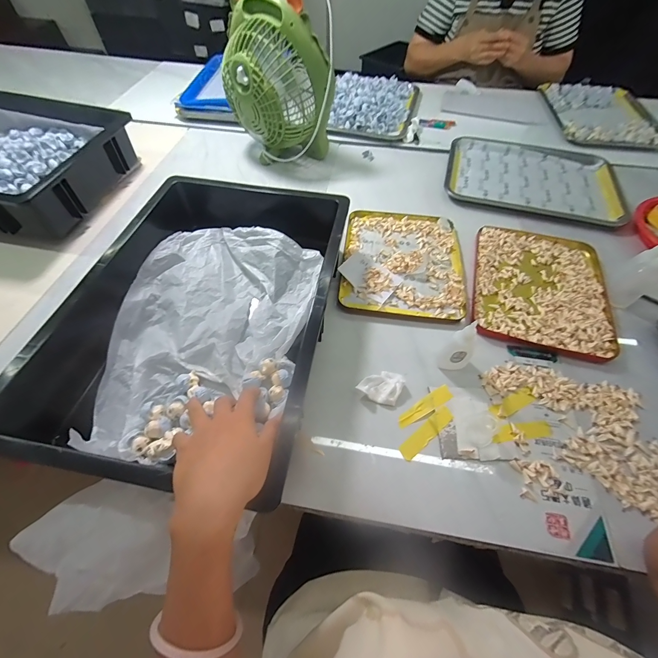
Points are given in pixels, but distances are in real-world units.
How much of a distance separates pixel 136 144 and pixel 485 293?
0.84m

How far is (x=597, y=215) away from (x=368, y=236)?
1.561ft

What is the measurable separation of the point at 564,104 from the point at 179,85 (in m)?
1.12

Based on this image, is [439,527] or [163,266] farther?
[163,266]

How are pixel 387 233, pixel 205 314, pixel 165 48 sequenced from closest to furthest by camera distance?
1. pixel 205 314
2. pixel 387 233
3. pixel 165 48

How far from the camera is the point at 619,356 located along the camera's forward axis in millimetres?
437

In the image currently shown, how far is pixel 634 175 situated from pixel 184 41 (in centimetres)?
231.9

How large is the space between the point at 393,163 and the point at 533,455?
2.100 feet

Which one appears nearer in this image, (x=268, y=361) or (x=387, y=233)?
(x=268, y=361)

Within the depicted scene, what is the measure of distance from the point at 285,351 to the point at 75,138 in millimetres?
663

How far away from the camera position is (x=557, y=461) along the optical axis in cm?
35.9

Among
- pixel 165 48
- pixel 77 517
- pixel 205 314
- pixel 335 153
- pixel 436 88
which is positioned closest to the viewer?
pixel 77 517

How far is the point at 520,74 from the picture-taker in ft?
3.21

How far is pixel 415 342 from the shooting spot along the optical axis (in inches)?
17.49

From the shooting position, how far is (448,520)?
32.4 cm

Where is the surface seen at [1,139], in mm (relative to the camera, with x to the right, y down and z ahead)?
(-692, -401, 638)

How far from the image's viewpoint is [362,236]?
571 mm

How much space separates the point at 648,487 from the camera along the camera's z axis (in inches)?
13.37

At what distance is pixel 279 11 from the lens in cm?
51.9

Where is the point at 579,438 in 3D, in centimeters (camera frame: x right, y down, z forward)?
(30.7, 13.5, 37.1)

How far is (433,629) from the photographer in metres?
0.20

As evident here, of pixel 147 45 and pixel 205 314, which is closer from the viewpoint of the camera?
pixel 205 314

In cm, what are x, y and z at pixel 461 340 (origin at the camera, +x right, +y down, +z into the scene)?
(16.5, 1.4, 37.6)
